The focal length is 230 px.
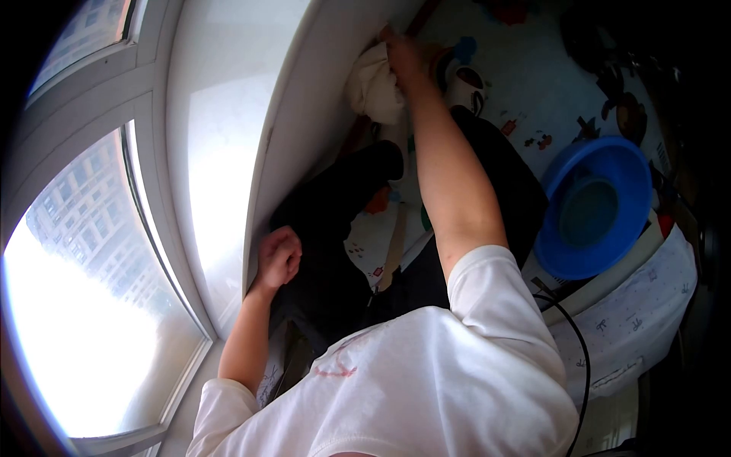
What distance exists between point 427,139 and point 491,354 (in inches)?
9.71

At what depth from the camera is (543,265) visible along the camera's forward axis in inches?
24.11

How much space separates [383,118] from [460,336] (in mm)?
317

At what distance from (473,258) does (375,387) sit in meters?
0.148

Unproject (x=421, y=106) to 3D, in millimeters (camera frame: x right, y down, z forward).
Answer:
(80, -168, 271)

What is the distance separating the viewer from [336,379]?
0.699 ft

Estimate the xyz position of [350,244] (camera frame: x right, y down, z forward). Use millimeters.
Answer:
(-49, 57, 1072)

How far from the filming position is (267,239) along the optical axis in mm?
337

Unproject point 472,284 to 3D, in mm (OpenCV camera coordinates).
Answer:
(102, 48, 193)

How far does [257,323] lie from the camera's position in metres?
0.327

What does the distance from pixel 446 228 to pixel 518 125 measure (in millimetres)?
588

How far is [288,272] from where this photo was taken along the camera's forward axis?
34.8 cm

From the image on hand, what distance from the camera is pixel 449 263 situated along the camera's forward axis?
23.2 cm

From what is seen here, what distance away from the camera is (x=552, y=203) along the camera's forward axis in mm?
539

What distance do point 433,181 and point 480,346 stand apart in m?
0.189

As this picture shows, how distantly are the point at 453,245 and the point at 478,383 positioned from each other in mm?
144

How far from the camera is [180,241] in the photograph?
0.288 m

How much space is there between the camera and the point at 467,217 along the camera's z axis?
23.4 cm
